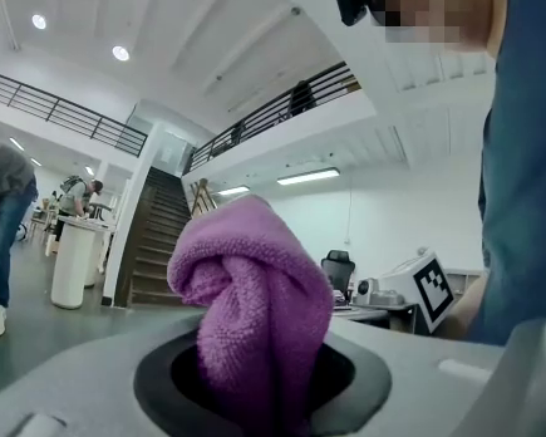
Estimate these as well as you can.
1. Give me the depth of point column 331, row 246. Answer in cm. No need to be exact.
Maybe 298 cm.
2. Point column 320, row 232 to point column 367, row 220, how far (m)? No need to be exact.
I'd say 0.81 m.
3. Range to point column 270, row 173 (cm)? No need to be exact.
Looks like 397 cm.
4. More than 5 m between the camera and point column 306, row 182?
no
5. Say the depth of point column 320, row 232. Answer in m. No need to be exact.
Close to 3.20 m.
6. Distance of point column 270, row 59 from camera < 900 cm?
yes
